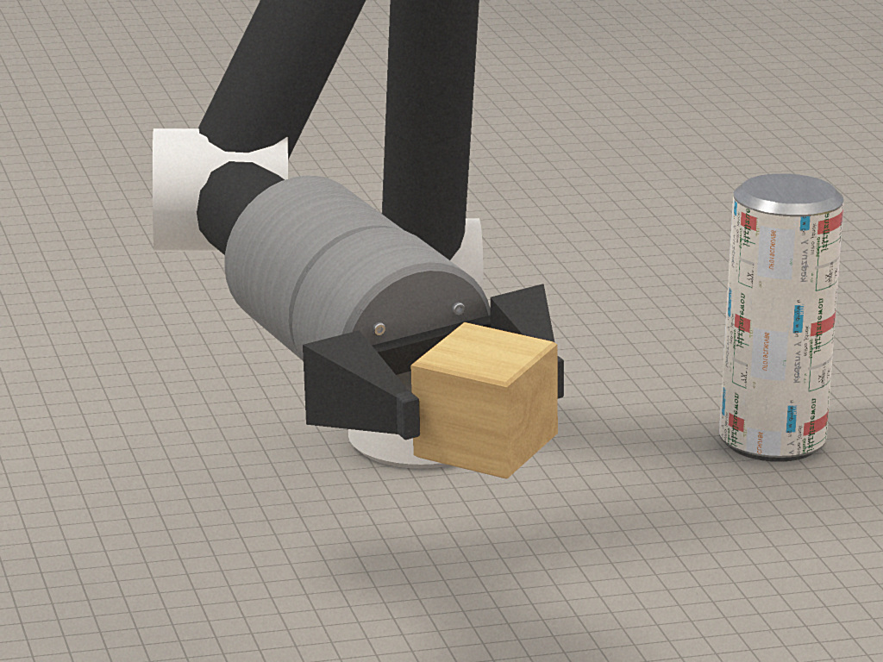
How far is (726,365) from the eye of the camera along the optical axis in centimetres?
154.9

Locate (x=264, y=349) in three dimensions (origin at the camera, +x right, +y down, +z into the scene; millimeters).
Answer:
(-94, 10, 1672)

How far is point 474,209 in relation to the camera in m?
1.886

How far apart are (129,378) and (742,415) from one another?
32.0cm

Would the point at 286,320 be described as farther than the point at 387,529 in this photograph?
No

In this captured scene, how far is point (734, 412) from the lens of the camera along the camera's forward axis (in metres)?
1.548

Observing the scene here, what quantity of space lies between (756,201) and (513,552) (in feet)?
0.689

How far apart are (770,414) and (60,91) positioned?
2.341ft

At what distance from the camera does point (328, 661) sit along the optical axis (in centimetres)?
134.5

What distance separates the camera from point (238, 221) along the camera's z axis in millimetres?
1259

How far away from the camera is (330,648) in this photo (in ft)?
4.449

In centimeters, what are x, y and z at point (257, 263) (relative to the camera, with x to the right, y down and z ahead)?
(-7.2, -2.7, 124.1)

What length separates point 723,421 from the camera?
61.38 inches

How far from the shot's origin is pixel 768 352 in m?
1.526

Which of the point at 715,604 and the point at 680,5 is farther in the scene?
the point at 680,5

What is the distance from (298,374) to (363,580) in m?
0.243

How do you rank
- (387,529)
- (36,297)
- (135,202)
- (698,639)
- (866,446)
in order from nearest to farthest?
(698,639) < (387,529) < (866,446) < (36,297) < (135,202)
